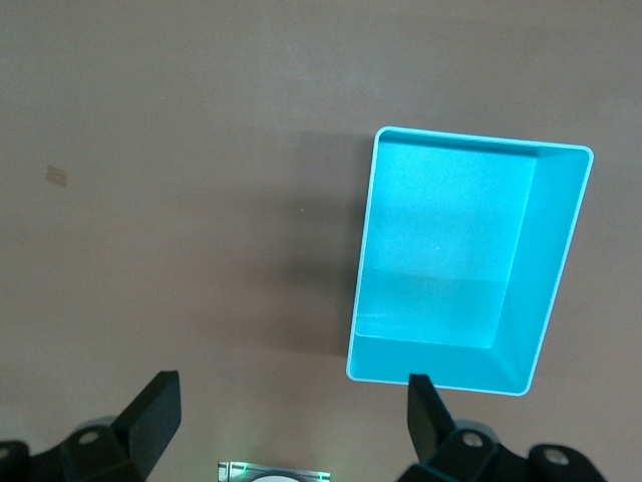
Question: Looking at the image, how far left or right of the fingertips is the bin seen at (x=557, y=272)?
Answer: Right by 29.1 cm

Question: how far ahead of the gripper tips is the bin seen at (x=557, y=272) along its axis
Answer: 29.2 cm

